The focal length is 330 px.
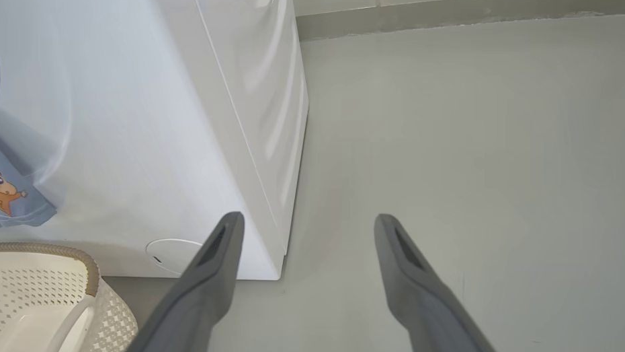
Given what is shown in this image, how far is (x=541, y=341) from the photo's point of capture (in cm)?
34.4

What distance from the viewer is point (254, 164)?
1.041ft

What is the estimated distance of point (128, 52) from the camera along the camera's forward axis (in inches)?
7.27

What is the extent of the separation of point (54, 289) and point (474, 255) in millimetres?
567

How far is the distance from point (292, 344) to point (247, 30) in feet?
1.117

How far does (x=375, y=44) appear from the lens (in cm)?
76.9

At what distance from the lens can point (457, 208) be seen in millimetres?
463

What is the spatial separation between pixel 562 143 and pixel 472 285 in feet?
0.938

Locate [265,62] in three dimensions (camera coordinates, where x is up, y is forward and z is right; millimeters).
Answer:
(127, 363, -52)

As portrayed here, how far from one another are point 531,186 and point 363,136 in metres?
0.260

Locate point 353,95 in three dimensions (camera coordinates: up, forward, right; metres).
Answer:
(0.161, 0.661, 0.084)

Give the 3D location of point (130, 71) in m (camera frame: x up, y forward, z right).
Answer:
(0.064, 0.194, -0.112)

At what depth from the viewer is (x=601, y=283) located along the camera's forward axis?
0.370m

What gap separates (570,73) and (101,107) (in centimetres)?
74.4

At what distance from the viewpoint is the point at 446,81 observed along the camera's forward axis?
644 millimetres

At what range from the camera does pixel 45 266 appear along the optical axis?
0.397 meters

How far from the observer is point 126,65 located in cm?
19.1

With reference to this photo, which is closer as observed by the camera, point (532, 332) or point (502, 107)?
point (532, 332)

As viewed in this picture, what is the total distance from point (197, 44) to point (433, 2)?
0.711 m

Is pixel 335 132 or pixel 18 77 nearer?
pixel 18 77

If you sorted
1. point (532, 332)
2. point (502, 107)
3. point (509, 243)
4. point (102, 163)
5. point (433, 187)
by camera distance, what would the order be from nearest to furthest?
point (102, 163) < point (532, 332) < point (509, 243) < point (433, 187) < point (502, 107)

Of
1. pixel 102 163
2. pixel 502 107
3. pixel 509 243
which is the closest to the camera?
pixel 102 163

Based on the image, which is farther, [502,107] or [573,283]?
[502,107]
